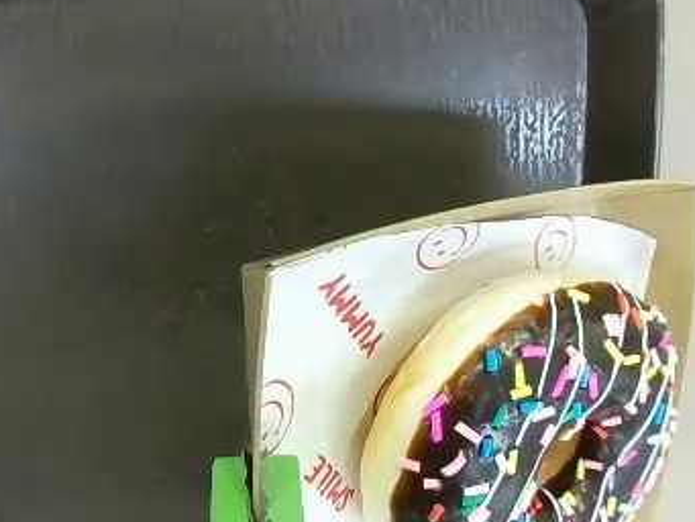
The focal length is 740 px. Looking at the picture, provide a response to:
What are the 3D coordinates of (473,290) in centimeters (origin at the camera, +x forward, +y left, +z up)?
(15.7, -2.7, -0.6)

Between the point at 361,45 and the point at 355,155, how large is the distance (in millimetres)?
38

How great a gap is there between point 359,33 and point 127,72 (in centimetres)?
8.0

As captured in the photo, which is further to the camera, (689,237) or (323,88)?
(323,88)

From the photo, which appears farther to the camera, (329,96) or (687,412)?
(687,412)

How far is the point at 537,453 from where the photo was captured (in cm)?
15.9

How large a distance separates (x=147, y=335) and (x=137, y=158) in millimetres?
66

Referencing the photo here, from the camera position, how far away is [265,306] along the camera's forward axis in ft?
0.452

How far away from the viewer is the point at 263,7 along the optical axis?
0.236m

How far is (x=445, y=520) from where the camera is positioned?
0.499 feet

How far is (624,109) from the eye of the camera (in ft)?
0.798

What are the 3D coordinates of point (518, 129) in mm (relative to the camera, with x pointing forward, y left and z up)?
(255, -61, 47)

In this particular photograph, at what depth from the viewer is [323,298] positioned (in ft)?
0.468

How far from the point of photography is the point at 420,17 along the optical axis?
0.242m

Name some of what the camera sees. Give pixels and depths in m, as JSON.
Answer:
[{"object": "brown paper tray", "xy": [312, 325], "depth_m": 0.144}, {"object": "sprinkled donut", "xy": [537, 433], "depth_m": 0.156}]

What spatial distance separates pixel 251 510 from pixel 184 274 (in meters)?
0.148

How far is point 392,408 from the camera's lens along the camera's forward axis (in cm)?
15.0

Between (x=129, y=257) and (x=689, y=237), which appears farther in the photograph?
(x=129, y=257)
